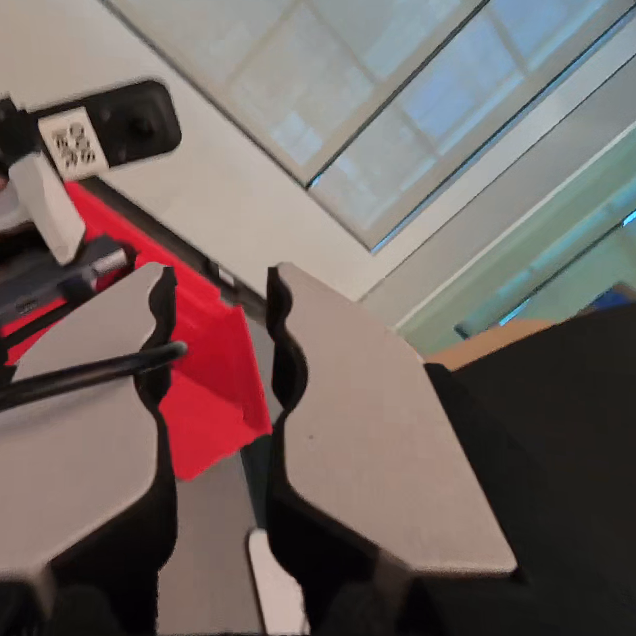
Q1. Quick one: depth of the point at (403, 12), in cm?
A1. 300.9 cm

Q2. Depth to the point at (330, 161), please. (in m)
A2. 3.374 m

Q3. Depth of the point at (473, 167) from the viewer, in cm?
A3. 361.8 cm

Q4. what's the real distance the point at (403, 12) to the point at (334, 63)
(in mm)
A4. 434 mm

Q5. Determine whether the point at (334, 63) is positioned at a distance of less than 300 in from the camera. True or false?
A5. true

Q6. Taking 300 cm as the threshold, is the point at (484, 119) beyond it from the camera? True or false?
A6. true

